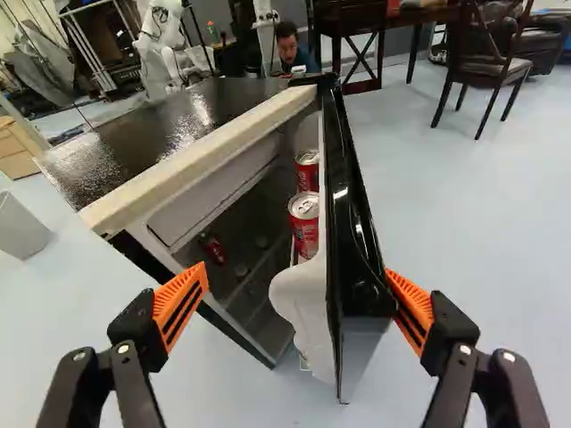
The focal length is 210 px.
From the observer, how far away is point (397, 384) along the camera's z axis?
69.9cm

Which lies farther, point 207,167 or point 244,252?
point 244,252

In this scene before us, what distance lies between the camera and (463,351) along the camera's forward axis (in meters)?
0.102

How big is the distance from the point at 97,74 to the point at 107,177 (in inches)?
235.01

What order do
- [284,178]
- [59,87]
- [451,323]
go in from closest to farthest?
[451,323], [284,178], [59,87]

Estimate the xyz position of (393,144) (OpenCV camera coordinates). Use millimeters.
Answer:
(805, -635, 1734)

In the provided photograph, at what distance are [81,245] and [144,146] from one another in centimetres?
170.1

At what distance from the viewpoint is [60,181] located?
0.296 metres

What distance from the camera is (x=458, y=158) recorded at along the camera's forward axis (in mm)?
1485

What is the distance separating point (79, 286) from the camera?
1.205m

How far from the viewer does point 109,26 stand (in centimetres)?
359.0

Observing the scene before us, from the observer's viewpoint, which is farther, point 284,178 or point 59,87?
point 59,87

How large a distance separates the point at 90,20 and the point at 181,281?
5848 millimetres

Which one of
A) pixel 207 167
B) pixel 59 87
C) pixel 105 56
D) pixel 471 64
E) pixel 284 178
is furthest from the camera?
pixel 59 87

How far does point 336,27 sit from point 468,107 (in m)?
1.453

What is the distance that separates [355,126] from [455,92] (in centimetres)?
126.1

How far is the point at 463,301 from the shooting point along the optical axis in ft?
2.770

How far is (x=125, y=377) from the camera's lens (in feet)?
0.291

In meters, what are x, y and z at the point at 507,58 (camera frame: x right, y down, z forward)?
(1.332, -1.029, 1.268)

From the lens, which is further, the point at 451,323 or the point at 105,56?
the point at 105,56

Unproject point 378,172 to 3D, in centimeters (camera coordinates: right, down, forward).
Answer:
(59.6, -35.4, 150.4)

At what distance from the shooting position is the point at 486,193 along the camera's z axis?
122.6 centimetres

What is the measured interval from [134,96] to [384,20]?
4.866 metres
